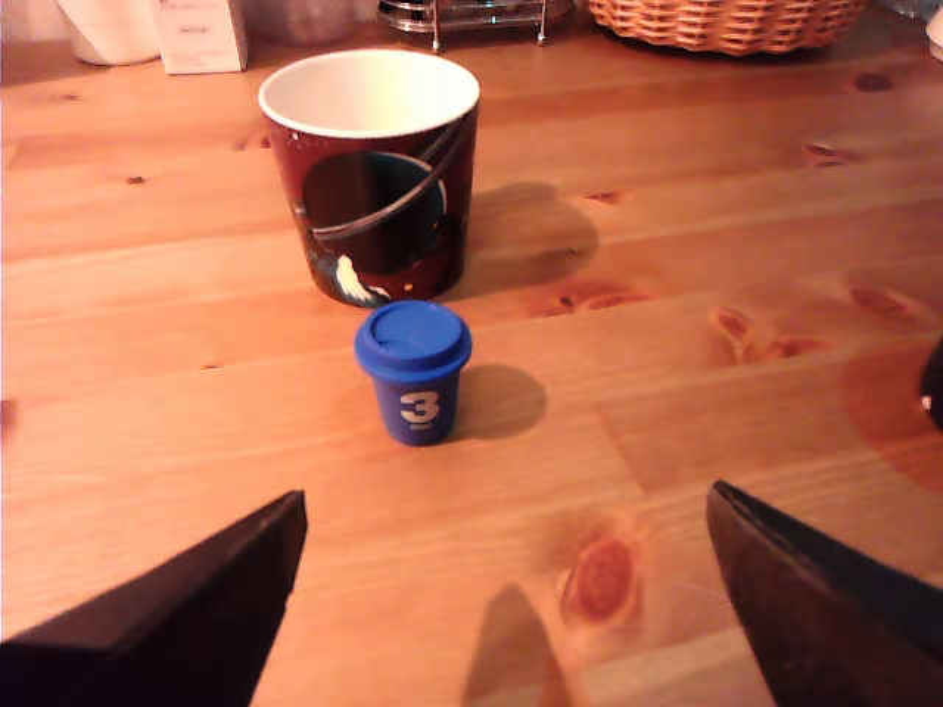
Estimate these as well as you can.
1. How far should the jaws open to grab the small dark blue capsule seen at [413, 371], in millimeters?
28
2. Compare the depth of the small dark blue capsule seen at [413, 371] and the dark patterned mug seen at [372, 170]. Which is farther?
dark patterned mug
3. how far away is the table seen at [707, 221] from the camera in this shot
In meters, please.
0.338
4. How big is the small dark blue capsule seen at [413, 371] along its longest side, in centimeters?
4.8
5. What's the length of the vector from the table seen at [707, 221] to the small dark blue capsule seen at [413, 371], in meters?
0.208
